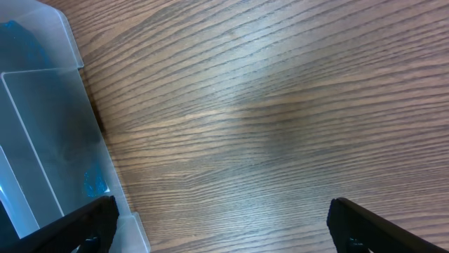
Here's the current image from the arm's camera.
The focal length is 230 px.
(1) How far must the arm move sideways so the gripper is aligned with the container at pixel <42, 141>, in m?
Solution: left: 0.181 m
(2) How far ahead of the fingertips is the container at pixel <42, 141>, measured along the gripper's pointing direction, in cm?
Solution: 12.5 cm
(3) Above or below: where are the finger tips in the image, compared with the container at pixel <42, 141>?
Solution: below
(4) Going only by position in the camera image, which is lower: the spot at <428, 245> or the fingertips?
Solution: the spot at <428, 245>
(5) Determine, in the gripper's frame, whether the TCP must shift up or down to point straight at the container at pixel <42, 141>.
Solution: down
